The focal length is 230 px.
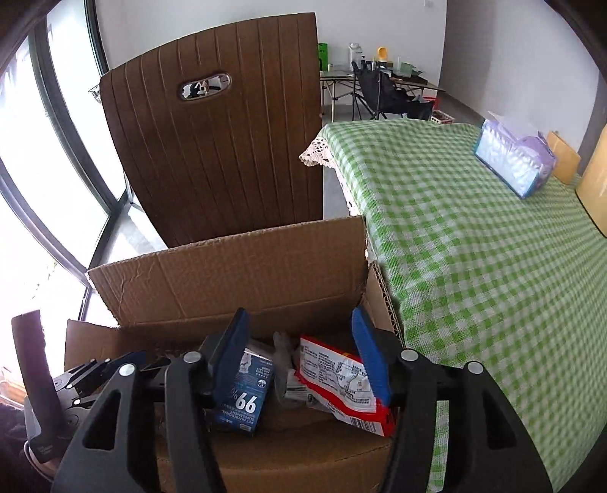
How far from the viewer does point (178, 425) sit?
42 mm

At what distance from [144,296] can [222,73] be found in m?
0.350

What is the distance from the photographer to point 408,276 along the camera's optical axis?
145 millimetres

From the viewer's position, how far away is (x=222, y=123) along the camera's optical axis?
0.337 meters

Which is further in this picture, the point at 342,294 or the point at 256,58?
the point at 256,58

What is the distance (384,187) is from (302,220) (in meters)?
0.318

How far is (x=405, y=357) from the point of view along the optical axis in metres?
0.073

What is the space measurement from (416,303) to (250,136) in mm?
362

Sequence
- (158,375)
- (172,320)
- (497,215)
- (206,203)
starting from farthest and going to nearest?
(206,203) → (172,320) → (497,215) → (158,375)

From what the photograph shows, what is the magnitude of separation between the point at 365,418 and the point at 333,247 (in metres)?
0.162

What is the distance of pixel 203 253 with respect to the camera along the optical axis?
0.189 meters

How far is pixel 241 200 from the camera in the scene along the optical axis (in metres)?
0.449

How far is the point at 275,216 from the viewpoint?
48.8 cm

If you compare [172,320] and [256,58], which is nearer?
[172,320]

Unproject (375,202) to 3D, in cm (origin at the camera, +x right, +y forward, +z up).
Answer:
(6.0, 18.2, 4.0)

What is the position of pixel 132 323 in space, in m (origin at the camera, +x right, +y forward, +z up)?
(-0.202, 0.216, -0.086)

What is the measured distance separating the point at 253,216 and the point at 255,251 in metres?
0.304

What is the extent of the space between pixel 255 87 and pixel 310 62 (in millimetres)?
98

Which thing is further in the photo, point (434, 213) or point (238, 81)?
point (238, 81)

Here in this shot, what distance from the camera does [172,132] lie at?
1.063 ft

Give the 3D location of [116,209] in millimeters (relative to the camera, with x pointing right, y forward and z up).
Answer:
(-1406, 1343, 314)

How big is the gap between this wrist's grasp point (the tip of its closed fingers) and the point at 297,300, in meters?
0.094

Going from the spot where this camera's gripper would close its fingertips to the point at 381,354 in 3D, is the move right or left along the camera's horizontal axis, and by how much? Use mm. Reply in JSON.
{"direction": "right", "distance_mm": 29}

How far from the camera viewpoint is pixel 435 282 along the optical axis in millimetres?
136

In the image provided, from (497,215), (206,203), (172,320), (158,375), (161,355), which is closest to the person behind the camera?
(158,375)

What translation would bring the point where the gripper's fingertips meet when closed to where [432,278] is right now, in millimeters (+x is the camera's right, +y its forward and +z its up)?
(86, 9, 18)

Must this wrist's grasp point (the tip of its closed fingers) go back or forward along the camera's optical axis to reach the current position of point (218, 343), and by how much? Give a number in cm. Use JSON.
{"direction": "back", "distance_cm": 4.6}
